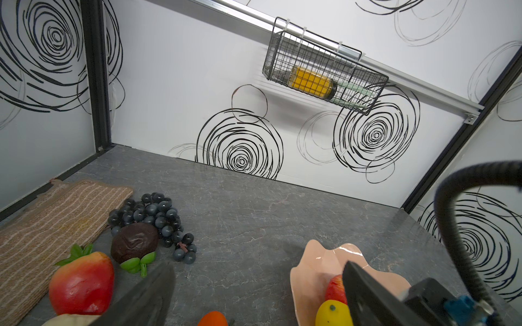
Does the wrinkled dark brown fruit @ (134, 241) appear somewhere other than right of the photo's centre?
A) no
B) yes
B
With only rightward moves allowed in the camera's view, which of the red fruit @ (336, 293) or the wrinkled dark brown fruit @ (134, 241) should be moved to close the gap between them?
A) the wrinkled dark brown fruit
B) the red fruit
A
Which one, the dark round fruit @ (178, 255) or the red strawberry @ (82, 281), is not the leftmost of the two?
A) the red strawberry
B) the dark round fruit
B
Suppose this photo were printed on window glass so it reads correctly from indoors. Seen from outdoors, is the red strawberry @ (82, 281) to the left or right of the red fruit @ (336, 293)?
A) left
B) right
B
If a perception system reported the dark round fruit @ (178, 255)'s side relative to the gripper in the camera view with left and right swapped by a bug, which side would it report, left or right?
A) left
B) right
B
